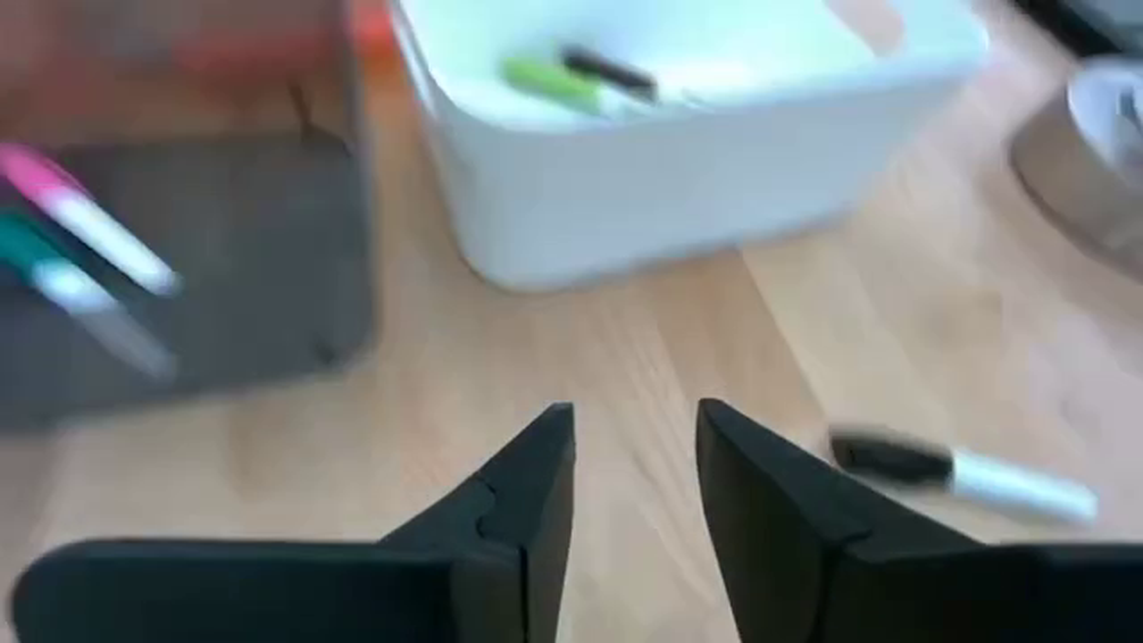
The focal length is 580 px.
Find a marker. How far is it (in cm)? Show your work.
Position in the image: (967, 474)
Opposite edges: (831, 443), (1096, 509)
Span in pixels = sqrt((1096 - 831)^2 + (509 - 443)^2) = 273 px
Physical span ≈ 8.9 cm
Depth = focal length * physical span / span in pixels = 580 * 8.9 / 273 = 18.9 cm
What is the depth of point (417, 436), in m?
0.183
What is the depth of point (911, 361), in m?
0.223
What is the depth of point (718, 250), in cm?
24.2
